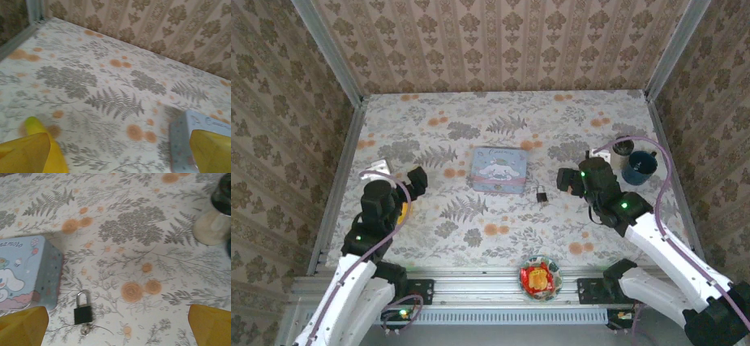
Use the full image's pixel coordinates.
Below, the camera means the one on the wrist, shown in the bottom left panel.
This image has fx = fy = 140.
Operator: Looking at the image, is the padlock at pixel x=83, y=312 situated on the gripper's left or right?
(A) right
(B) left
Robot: B
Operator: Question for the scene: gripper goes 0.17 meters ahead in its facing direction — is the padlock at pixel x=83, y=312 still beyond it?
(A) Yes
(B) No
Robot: B
